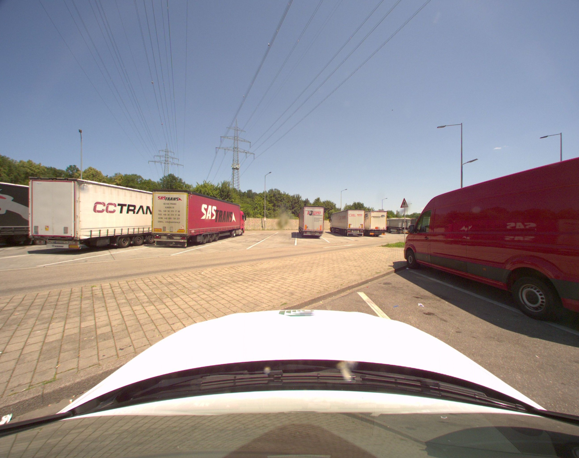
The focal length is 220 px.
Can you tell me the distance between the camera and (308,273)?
6.59 metres

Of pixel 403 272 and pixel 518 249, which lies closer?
pixel 518 249

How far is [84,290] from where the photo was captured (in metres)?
4.84

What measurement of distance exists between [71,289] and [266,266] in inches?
194

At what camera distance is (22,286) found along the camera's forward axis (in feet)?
18.3

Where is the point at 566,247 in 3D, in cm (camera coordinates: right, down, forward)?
(395, 28, 314)

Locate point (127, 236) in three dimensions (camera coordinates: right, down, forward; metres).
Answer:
(-11.45, 0.60, 14.95)

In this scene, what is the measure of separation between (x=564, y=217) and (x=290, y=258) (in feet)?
25.1

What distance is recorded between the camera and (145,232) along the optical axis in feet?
54.4

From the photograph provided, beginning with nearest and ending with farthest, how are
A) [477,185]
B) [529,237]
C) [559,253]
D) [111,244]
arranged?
1. [559,253]
2. [529,237]
3. [477,185]
4. [111,244]

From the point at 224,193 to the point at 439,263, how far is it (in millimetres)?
44218

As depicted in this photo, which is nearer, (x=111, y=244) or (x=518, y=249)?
(x=518, y=249)

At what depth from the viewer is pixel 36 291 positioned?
16.9ft

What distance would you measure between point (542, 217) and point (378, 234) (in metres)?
30.7

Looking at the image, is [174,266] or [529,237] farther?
[174,266]

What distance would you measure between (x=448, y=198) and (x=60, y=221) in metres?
17.5

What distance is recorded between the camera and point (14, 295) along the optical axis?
172 inches

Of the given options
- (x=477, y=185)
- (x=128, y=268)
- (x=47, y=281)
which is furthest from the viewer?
(x=128, y=268)

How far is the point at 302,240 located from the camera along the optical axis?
81.0 ft

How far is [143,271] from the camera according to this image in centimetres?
744

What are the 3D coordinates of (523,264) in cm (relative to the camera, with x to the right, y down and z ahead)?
(394, 63, 371)

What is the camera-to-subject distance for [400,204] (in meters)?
17.0

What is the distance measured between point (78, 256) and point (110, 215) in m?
2.96
